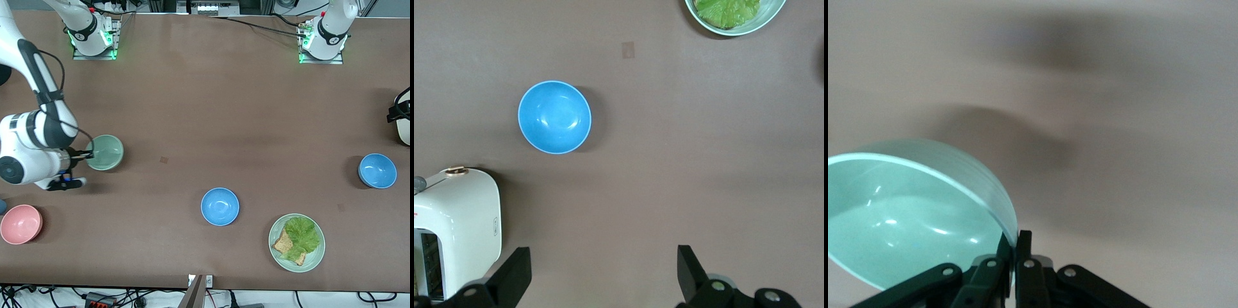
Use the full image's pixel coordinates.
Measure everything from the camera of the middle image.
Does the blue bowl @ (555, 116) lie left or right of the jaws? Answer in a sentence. The blue bowl @ (555, 116) lies to the gripper's left.
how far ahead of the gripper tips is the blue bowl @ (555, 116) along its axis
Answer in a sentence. The approach depth from the fingertips to the blue bowl @ (555, 116) is about 34.1 cm.
